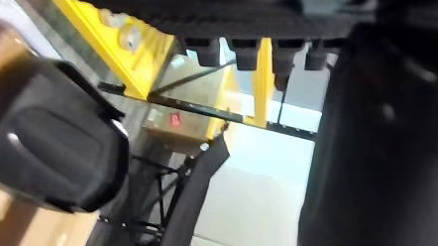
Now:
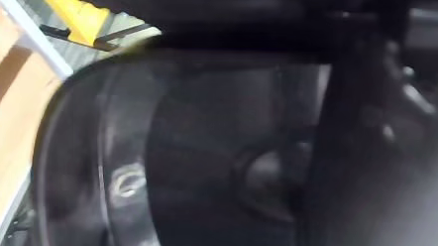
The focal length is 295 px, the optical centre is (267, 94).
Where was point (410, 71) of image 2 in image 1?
moved
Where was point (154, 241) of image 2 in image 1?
out of view
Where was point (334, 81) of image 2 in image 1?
moved
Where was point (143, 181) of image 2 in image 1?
out of view
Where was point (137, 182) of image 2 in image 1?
out of view
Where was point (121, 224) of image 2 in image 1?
out of view
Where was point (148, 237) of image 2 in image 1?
out of view
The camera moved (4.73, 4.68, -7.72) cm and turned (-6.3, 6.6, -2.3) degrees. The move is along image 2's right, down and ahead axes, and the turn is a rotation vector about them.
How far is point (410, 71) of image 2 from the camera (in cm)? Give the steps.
In image 1: it moved, so can't triangulate
Depth by eye ≈ 5.1 cm
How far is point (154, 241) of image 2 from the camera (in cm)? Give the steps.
In image 1: out of view, so can't triangulate
Depth by eye ≈ 10.5 cm
